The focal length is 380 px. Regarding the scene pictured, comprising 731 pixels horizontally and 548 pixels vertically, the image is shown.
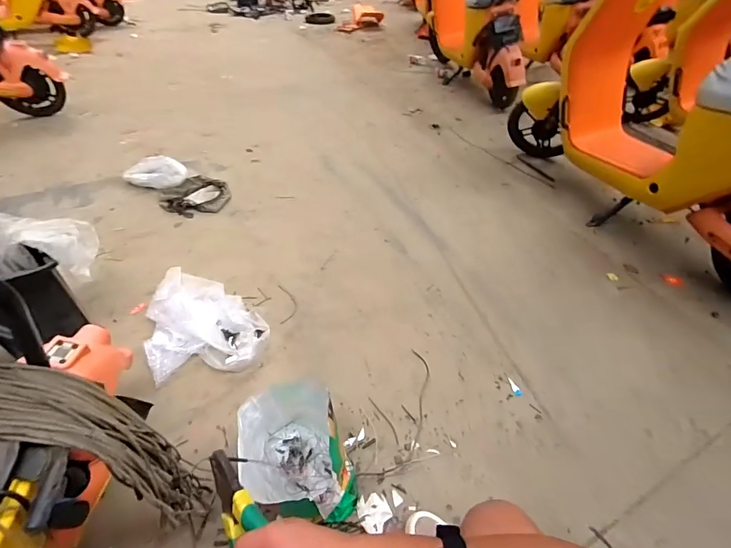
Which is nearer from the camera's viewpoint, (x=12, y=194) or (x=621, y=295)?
(x=621, y=295)

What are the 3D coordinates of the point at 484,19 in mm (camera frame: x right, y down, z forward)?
(700, -1494, 2240)

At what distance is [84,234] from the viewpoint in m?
1.083

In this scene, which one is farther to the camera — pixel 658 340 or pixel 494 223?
pixel 494 223

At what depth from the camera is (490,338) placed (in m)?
1.203

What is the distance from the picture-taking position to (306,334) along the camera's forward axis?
1.171 m

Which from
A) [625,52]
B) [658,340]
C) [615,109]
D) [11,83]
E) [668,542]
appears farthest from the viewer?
[11,83]

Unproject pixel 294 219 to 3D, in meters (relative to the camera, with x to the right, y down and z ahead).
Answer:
(-0.298, -0.228, 1.602)

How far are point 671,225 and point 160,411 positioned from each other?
2.030m

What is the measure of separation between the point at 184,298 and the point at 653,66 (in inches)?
99.07

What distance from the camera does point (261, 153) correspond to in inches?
80.87

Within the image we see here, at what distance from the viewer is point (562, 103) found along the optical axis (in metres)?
1.645

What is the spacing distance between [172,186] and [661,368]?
205.8cm

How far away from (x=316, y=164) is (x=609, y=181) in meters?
1.379

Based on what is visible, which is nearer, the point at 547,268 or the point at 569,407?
the point at 569,407

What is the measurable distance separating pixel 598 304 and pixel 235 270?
4.313 ft

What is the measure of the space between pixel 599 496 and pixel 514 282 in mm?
713

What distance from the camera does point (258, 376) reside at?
1.087 metres

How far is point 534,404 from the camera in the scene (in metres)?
1.051

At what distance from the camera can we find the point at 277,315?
123.4cm

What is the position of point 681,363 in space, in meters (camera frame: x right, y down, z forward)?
(1.015, 0.288, 1.226)

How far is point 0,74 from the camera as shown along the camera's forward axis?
2020 mm

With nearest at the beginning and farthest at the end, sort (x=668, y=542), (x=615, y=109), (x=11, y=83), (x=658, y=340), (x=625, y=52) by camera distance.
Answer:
1. (x=668, y=542)
2. (x=658, y=340)
3. (x=625, y=52)
4. (x=615, y=109)
5. (x=11, y=83)
